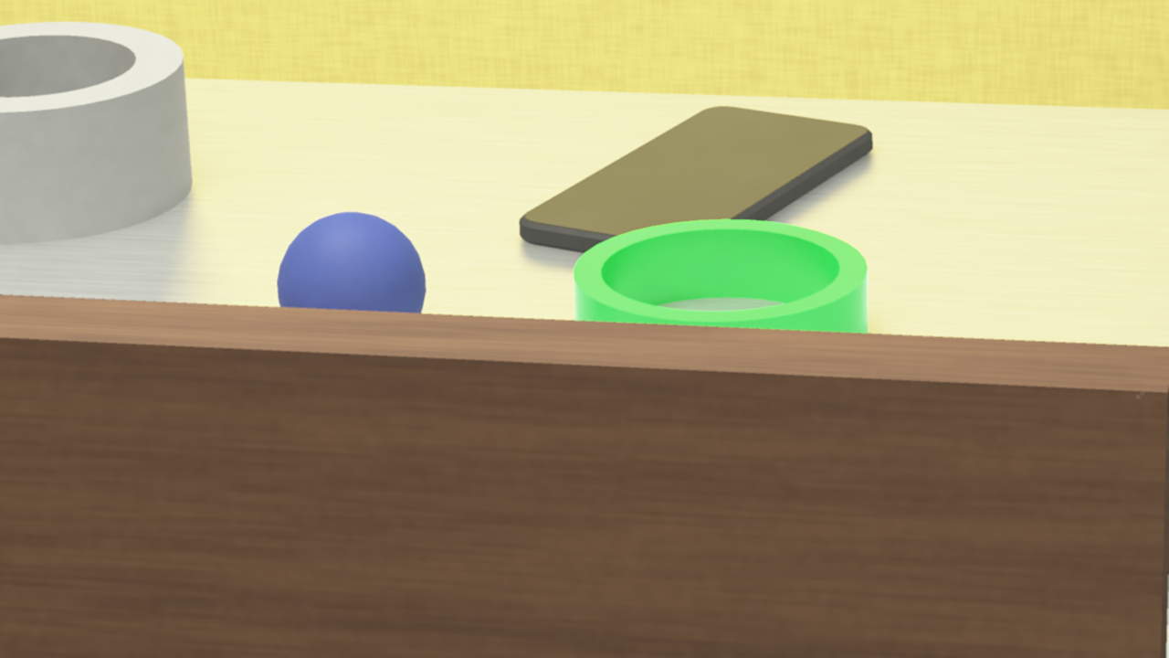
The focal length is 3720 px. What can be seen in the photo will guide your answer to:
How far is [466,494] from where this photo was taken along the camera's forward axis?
2.043 ft

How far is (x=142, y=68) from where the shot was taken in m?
1.320

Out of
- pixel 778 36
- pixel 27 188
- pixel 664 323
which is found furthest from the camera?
pixel 778 36

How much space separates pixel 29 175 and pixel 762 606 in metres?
0.710

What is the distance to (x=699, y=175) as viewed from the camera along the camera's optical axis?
4.312 feet

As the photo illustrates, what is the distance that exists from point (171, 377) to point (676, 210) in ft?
2.179

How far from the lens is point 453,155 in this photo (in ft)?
4.496

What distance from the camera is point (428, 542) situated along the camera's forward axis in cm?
62.7

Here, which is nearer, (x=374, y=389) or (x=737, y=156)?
(x=374, y=389)

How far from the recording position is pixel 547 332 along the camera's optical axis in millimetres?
624

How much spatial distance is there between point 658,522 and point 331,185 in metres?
0.739

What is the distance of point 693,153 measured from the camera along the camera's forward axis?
4.388ft

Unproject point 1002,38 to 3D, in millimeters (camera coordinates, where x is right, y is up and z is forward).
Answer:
(186, 129, 1656)

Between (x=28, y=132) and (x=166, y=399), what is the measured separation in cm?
66.9

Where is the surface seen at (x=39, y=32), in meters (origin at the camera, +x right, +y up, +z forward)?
(-0.201, 0.109, 1.368)

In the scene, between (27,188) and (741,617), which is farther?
(27,188)

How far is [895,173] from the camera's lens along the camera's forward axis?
4.383 feet

